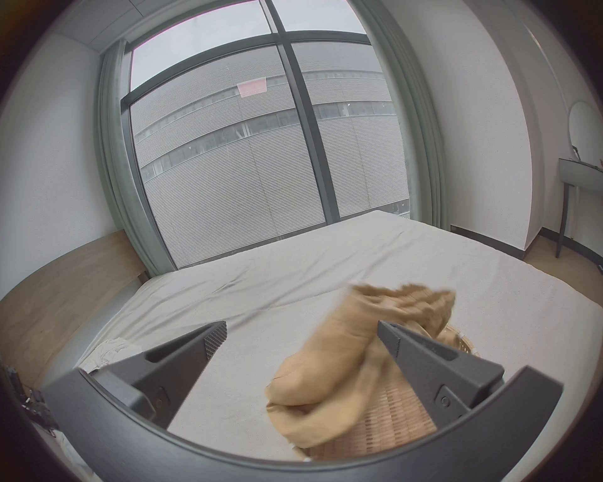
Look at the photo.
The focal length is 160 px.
Check whether the surface at (211, 205) lies at a greater depth than the surface at (415, 260).

yes

What's the depth to the surface at (277, 122)? Answer in cm.

about 102.0 cm

Which one's nearer, the surface at (328, 294) or the surface at (267, 190)?

the surface at (328, 294)

Distance, the surface at (211, 205) to the surface at (267, 190)? Answer in cm.

about 44.1 cm

